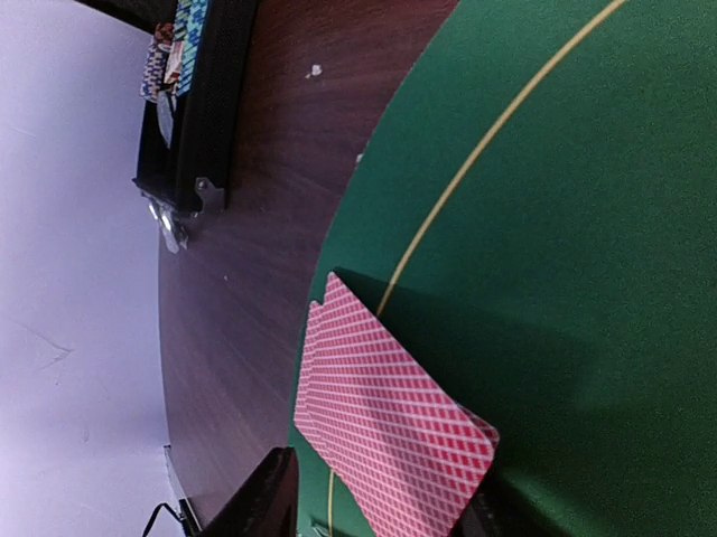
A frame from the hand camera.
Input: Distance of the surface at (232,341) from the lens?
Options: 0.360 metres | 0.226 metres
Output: 0.226 metres
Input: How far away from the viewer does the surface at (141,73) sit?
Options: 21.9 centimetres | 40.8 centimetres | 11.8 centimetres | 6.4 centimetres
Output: 40.8 centimetres
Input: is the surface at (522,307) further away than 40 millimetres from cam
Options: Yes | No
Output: Yes
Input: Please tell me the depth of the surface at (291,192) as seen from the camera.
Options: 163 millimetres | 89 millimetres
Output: 163 millimetres
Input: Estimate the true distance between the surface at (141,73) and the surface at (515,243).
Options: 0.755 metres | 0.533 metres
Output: 0.533 metres
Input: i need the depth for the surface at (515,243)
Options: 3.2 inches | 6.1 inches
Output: 3.2 inches
